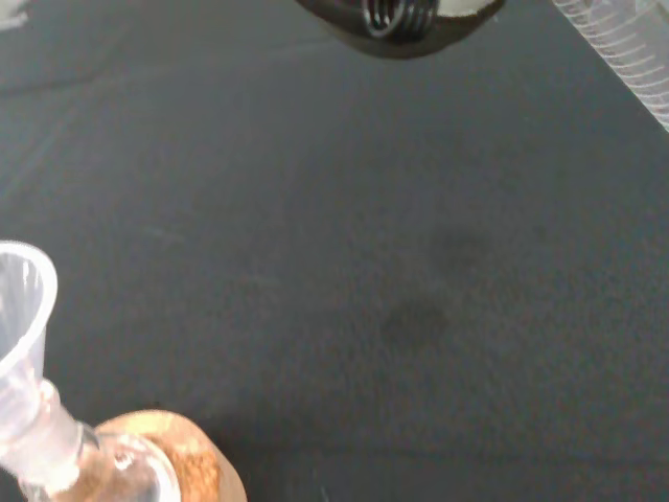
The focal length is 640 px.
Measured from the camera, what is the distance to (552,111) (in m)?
0.369

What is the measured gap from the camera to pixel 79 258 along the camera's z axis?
39.5cm

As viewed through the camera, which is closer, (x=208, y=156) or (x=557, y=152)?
(x=557, y=152)

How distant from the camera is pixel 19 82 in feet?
2.064

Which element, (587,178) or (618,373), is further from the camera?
(587,178)

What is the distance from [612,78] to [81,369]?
335 millimetres

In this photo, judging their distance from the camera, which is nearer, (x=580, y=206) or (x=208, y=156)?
(x=580, y=206)

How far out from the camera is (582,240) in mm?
296

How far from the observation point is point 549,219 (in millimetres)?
311

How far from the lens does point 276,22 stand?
0.562m

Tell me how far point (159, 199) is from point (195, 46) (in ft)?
0.708

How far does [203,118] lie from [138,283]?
0.540ft

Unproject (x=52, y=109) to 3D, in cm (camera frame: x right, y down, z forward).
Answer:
(-24.8, -12.4, 56.1)

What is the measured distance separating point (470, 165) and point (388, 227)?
61mm

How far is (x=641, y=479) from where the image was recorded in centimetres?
21.7

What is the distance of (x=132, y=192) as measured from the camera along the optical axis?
432 mm

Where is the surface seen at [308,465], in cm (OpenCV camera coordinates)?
(-1.1, 8.5, 25.3)
